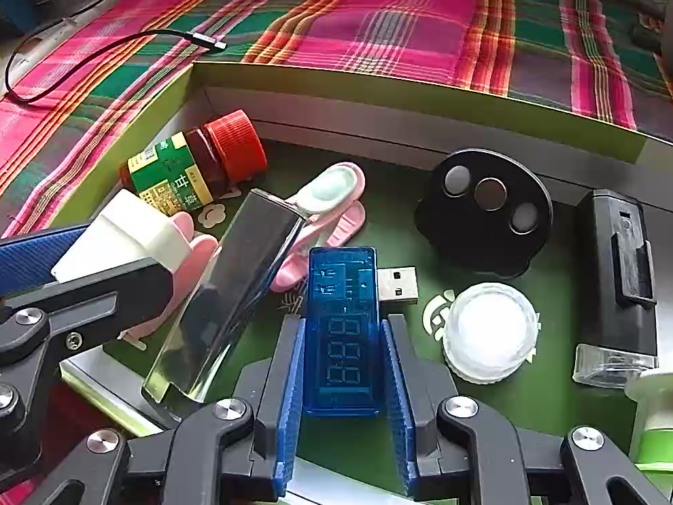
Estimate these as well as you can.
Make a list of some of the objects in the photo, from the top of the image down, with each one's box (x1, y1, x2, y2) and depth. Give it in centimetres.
1. brown medicine bottle: [120, 110, 267, 215], 14.9 cm
2. white round container: [443, 282, 540, 384], 11.0 cm

